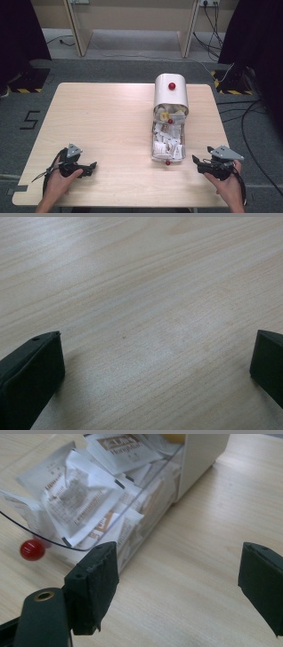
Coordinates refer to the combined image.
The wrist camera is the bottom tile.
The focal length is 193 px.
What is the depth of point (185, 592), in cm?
17.0
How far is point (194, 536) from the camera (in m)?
0.212
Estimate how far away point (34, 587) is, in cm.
16.7
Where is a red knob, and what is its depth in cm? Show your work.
Pixel: (32, 549)
Edges: (32, 539), (32, 560)
Size in the image = 560 - 539 = 21 px
Real size ≈ 1.7 cm
Distance from the camera = focal length * real size / size in the image = 193 * 1.7 / 21 = 15.6 cm
